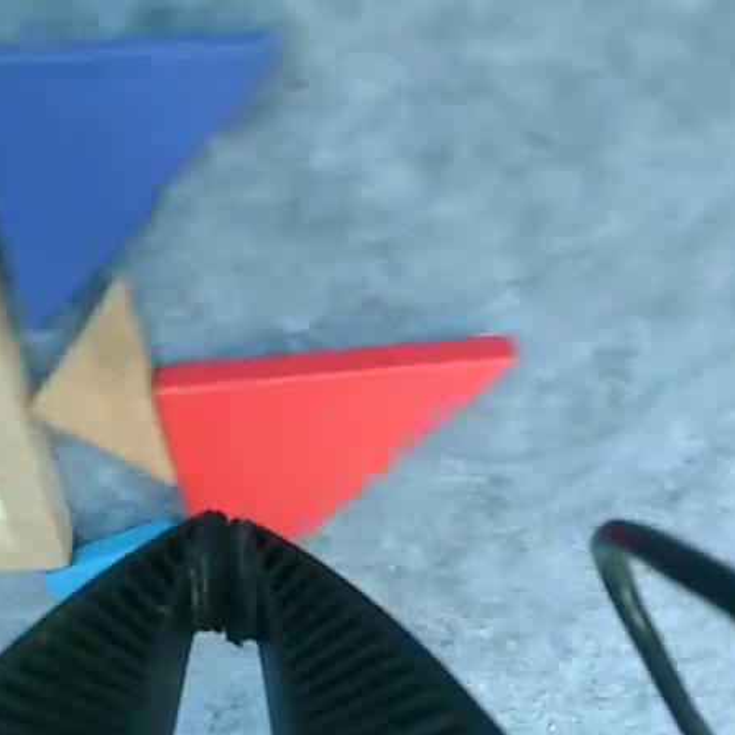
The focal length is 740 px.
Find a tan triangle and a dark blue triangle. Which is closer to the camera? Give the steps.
Tan triangle: at (107, 395), depth ~ 14.0 cm
Dark blue triangle: at (84, 148), depth ~ 11.2 cm
Comparison: 11.2 < 14.0
Closer: dark blue triangle
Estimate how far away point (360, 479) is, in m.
0.156
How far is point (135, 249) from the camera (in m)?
0.131
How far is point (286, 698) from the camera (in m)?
0.088
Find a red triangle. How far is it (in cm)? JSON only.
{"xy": [308, 421], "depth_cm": 14.5}
